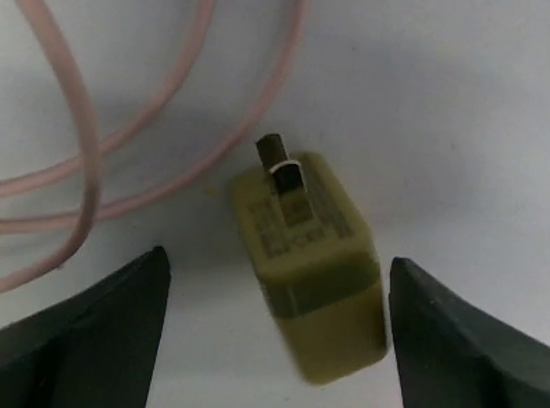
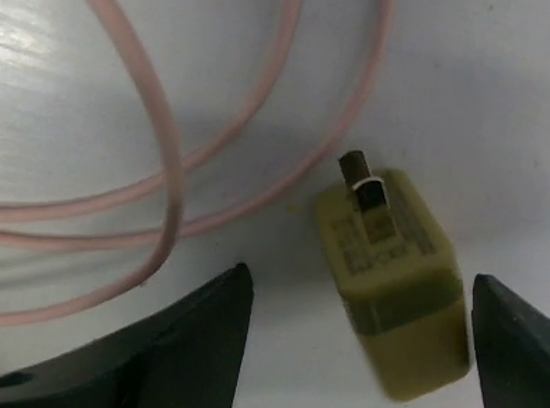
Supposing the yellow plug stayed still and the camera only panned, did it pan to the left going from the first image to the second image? yes
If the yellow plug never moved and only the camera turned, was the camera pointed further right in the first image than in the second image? yes
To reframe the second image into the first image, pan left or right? right
